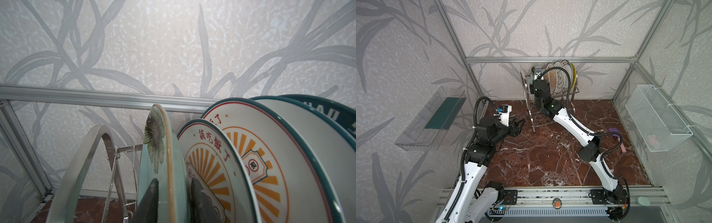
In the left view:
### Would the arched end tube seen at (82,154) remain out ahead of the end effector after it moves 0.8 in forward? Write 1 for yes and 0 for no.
1

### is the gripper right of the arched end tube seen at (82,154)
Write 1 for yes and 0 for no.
1

